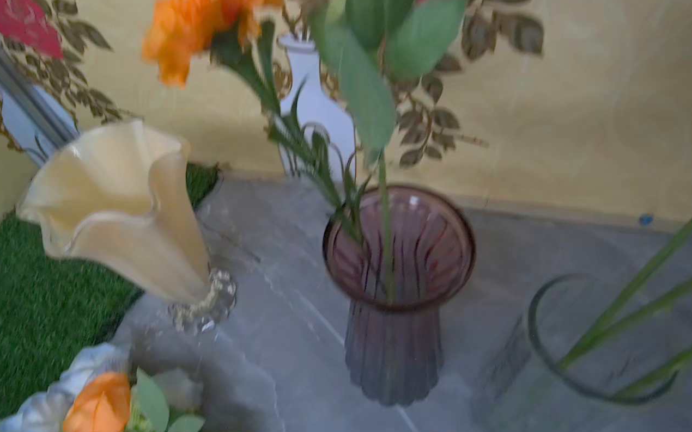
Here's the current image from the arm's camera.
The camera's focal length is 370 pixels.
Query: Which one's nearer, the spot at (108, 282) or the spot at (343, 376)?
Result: the spot at (343, 376)
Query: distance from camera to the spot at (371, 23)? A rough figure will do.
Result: 20cm
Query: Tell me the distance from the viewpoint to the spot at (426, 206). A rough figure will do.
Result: 26cm
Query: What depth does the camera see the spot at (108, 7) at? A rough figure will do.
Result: 47cm
